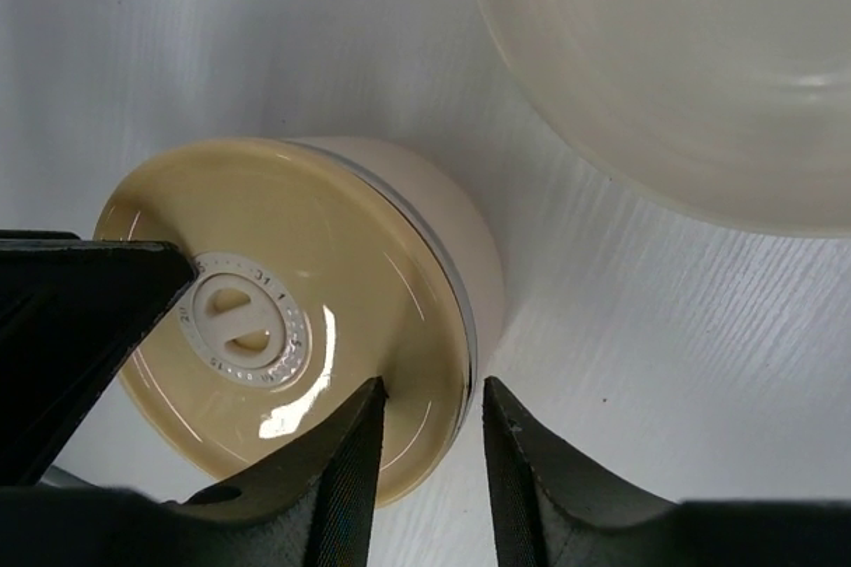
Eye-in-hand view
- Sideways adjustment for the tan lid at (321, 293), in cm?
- 2.8 cm left.
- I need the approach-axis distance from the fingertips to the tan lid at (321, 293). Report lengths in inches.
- About 0.6 in.
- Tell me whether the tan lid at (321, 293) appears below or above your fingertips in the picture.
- Above.
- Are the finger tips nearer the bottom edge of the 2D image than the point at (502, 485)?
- No.
